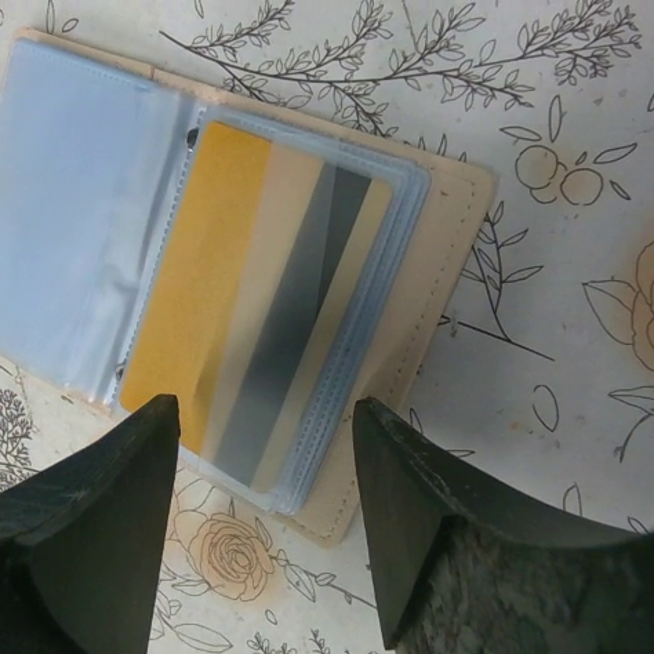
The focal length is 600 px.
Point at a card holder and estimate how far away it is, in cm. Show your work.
Position in the image: (220, 244)
Edge pixels: (113, 412), (249, 101)
Size in pixels = sqrt((249 - 113)^2 + (412 - 101)^2) = 339 px
True size: about 10.0 cm
Distance from the camera = focal length * true size / size in pixels = 600 * 10.0 / 339 = 17.7 cm
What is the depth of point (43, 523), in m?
0.07
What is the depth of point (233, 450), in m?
0.17
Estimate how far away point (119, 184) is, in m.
0.18
